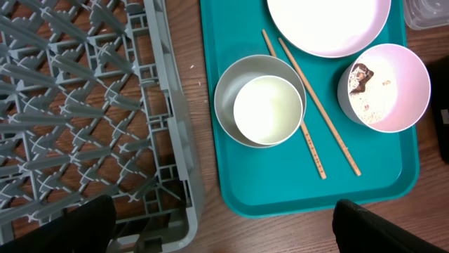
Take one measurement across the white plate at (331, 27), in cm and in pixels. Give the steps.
True span ≈ 15.3 cm
Edge pixels: (278, 28), (382, 28)
Span in pixels = 382 - 278 = 104 px
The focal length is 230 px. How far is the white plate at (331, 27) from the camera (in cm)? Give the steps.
Distance from the camera = focal length · true span / span in pixels = 230 · 15.3 / 104 = 33.8 cm
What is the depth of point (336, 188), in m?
0.348
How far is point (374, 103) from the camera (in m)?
0.336
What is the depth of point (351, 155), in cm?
35.0
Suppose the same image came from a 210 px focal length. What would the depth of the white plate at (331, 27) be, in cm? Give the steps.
Distance from the camera = focal length · true span / span in pixels = 210 · 15.3 / 104 = 30.9 cm
